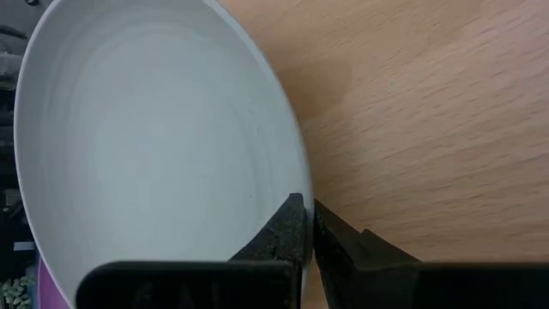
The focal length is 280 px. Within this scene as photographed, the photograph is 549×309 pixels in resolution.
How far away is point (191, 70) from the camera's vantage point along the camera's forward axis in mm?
135

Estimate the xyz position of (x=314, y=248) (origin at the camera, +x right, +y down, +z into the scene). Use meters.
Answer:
(0.013, 0.031, 0.093)

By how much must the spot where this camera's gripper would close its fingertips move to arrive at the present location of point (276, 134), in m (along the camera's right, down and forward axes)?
(-0.010, -0.028, 0.007)

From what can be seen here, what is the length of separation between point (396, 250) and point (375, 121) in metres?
0.06

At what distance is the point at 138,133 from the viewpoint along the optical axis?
163 mm

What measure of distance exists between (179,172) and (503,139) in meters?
0.14

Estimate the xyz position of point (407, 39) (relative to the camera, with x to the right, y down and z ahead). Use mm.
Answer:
(47, -42, 100)

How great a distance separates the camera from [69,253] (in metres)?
0.18

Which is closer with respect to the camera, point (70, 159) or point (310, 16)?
point (310, 16)

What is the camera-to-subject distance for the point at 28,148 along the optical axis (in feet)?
0.56

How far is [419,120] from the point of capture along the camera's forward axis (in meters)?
0.10

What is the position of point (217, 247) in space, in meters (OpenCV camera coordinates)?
(-0.031, 0.049, 0.150)

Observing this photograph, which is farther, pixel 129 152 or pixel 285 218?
pixel 129 152

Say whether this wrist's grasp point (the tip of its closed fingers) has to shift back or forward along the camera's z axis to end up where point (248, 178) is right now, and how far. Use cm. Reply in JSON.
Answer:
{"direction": "forward", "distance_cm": 2.6}

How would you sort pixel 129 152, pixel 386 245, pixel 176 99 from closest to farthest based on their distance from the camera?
pixel 386 245, pixel 176 99, pixel 129 152

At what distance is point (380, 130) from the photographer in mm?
107

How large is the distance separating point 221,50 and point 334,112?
0.06m

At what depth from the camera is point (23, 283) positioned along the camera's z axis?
1.414 ft

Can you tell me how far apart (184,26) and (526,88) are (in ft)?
0.42

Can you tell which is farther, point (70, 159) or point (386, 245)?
point (70, 159)

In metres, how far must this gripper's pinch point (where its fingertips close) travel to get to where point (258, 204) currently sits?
0.03

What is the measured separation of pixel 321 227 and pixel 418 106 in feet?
0.19

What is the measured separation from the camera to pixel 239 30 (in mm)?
101

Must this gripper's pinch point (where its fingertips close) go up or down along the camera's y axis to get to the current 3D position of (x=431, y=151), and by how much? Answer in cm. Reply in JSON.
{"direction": "up", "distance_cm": 2.0}

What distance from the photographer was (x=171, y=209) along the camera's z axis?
0.534 feet

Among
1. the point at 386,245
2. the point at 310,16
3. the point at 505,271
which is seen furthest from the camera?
the point at 310,16
